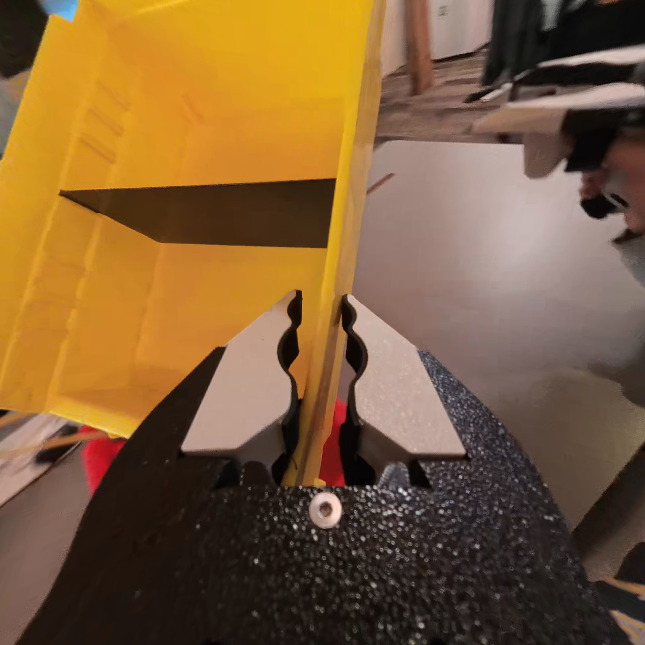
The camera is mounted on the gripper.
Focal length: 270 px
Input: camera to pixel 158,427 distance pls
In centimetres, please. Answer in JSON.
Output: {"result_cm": 6.8}
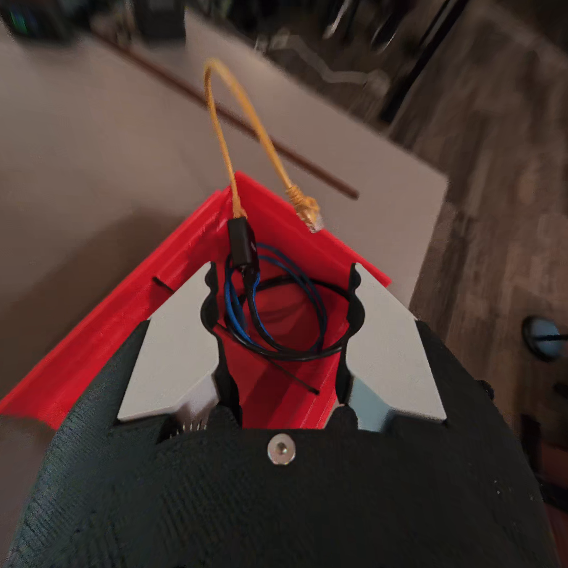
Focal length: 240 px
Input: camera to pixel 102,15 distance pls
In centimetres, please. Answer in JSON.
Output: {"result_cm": 40.9}
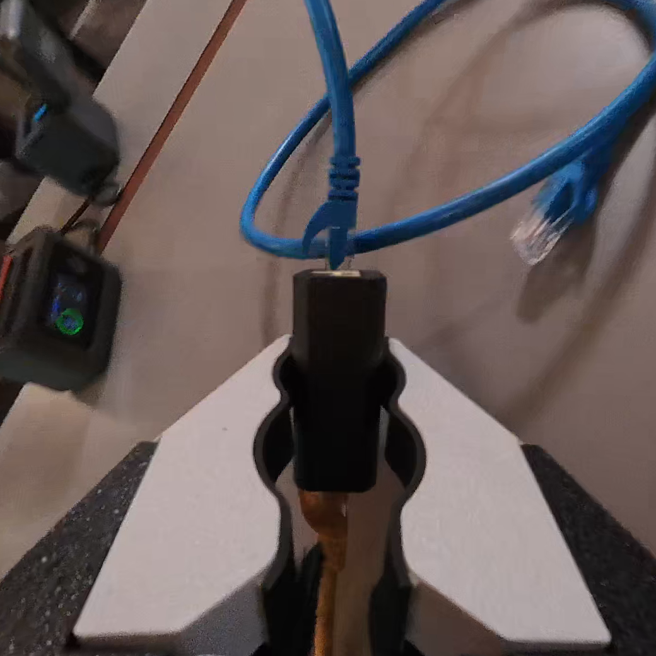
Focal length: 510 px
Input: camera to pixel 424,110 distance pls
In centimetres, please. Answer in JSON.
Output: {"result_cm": 22.6}
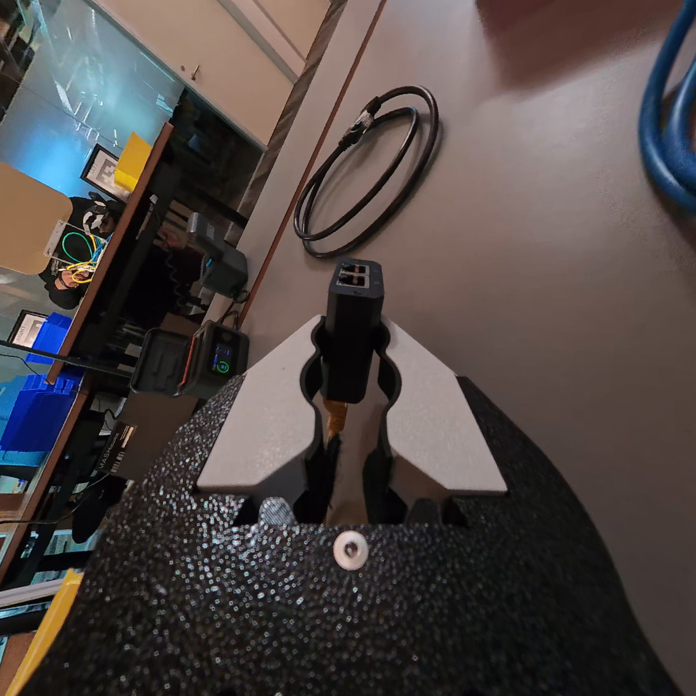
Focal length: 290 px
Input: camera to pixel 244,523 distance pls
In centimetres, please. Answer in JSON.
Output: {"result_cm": 6.2}
